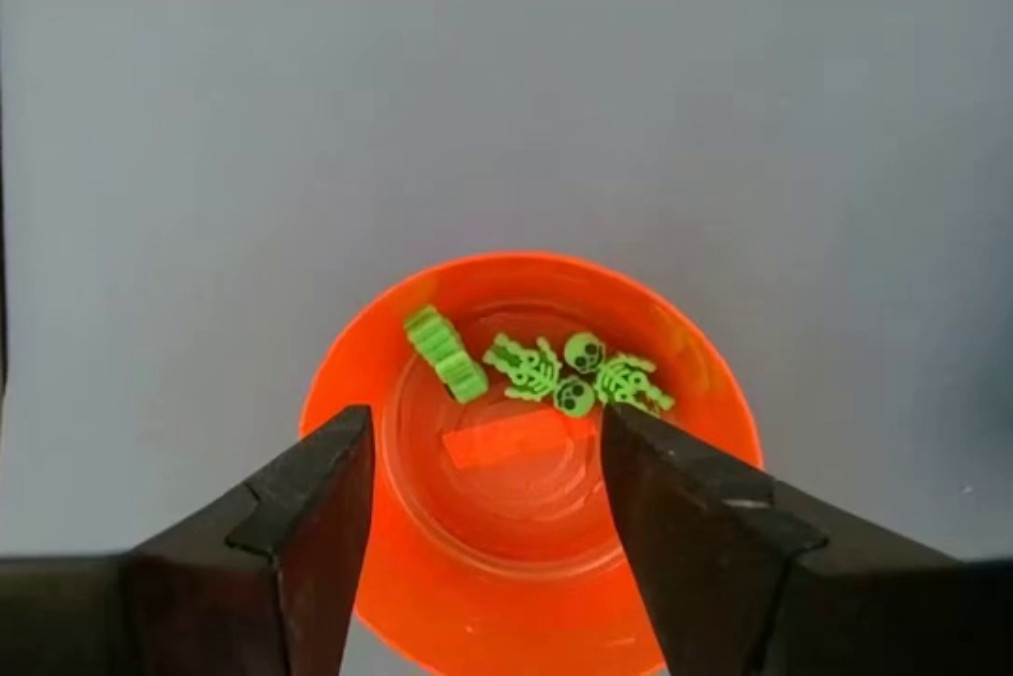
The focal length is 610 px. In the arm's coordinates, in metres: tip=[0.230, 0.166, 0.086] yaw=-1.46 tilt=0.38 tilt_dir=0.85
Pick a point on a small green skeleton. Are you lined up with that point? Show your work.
Small green skeleton: pixel (531, 367)
Where the gripper would land: (532, 377)
Error right in the picture ~ -0.001 m
Error up in the picture ~ 0.003 m
Picture right, in the arm's axes = (cos(yaw), sin(yaw)) = (cos(-1.46), sin(-1.46)) = (0.111, -0.994)
Picture up, in the arm's axes = (-sin(yaw), cos(yaw)) = (0.994, 0.111)
Move = error right * picture right + error up * picture up = -0.001 * (0.111, -0.994) + 0.003 * (0.994, 0.111) = (0.003, 0.001) m
Goal = tip + move = (0.230, 0.166) + (0.003, 0.001) = (0.233, 0.167) m
Distance to move = sqrt(0.003**2 + 0.001**2) = 0.003 m
Lined up (within 0.02 m)? 0.003 < 0.02, so yes
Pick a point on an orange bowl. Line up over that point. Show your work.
Orange bowl: pixel (498, 590)
Where the gripper would land: (532, 377)
Error right in the picture ~ -0.011 m
Error up in the picture ~ -0.068 m
Picture right, in the arm's axes = (cos(yaw), sin(yaw)) = (cos(-1.46), sin(-1.46)) = (0.111, -0.994)
Picture up, in the arm's axes = (-sin(yaw), cos(yaw)) = (0.994, 0.111)
Move = error right * picture right + error up * picture up = -0.011 * (0.111, -0.994) + (-0.068) * (0.994, 0.111) = (-0.069, 0.003) m
Goal = tip + move = (0.230, 0.166) + (-0.069, 0.003) = (0.161, 0.169) m
Distance to move = sqrt((-0.069)**2 + 0.003**2) = 0.069 m
Lined up before moving (within 0.02 m)? 0.069 >= 0.02, so no
